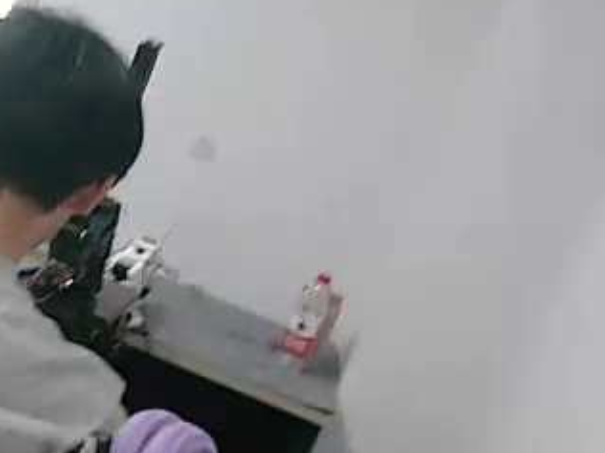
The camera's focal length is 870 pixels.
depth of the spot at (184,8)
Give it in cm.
Close to 205.7 cm.
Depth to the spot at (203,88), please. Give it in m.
I'd estimate 2.076 m.
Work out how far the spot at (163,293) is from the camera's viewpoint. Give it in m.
It's 2.039 m away.
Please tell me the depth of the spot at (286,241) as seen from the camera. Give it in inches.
It's roughly 83.0 in from the lens.
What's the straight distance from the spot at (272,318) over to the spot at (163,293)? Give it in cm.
About 28.6 cm apart.
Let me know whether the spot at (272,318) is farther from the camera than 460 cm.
no
